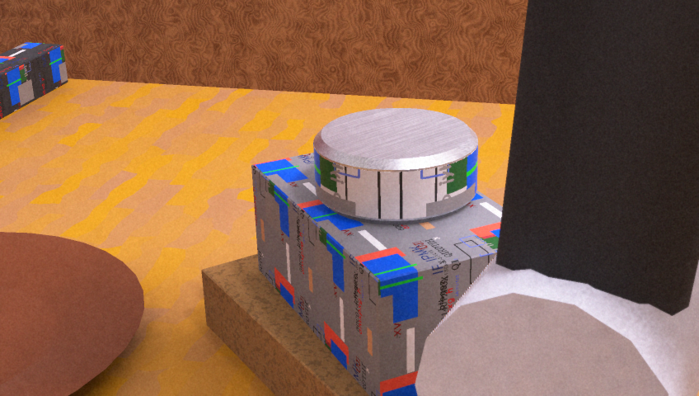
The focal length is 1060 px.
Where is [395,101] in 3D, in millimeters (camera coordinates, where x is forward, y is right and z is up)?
(1046, 45, 96)

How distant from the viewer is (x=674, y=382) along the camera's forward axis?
30.1 cm

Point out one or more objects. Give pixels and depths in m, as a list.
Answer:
- can [396,166]: 0.510 m

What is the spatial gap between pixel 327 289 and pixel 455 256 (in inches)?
2.96

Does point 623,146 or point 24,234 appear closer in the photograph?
point 623,146

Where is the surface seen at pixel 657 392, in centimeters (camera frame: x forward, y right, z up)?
(29.6, 8.6, -5.4)

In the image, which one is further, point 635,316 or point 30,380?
point 30,380

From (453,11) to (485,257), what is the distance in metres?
0.916

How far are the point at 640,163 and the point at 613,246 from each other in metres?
0.026

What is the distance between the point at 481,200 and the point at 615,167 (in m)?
0.259

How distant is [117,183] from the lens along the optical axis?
0.870 meters

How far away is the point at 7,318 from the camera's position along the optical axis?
662 mm

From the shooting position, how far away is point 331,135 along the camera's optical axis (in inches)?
21.42

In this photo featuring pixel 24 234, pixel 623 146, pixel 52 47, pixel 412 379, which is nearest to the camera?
pixel 623 146

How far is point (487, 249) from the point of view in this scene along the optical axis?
49.8 centimetres

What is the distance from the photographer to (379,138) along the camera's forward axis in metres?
0.539

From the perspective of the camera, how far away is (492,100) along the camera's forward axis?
4.594 ft

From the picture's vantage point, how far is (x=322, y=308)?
545 mm
